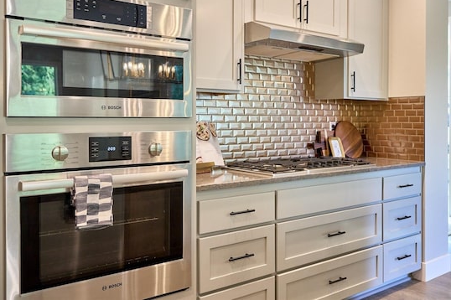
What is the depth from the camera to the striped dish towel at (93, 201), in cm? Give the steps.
Opposite edges: (93, 174), (93, 227)
True size parallel to the image plane ≈ 19.8 cm
Apparent size = 227 - 174 = 53 px
Focal length ≈ 430 px
Distance from the camera = focal length * true size / apparent size = 430 * 19.8 / 53 = 160.6 cm
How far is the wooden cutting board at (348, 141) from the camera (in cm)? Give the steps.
Opposite edges: (339, 121), (360, 157)
True size parallel to the image plane ≈ 34.6 cm
Apparent size = sqrt((360 - 339)^2 + (157 - 121)^2) = 42 px
Distance from the camera = focal length * true size / apparent size = 430 * 34.6 / 42 = 354.2 cm
